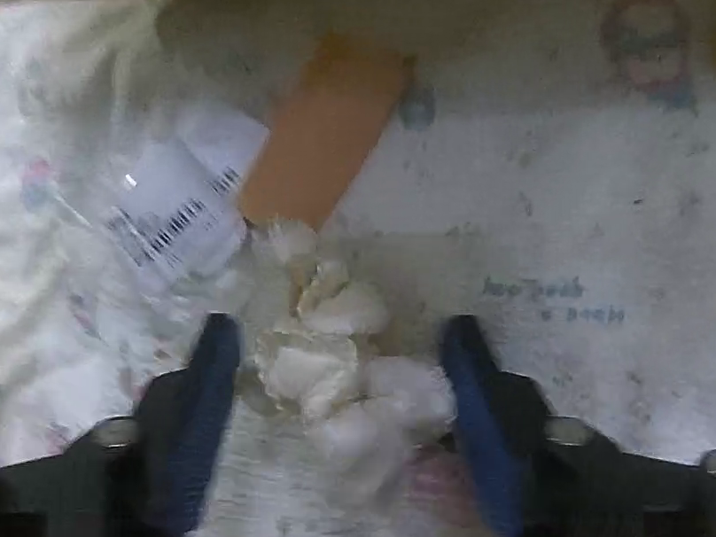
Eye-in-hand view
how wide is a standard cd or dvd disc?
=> a standard cd or dvd is 12 cm across.
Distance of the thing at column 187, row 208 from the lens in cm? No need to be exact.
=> ~14 cm
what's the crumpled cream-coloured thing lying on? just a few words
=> a pale printed cloth
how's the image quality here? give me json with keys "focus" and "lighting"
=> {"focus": "blurry", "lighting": "dim"}
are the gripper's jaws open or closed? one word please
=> open
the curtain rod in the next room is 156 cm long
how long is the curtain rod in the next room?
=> the curtain rod is 156 cm long.
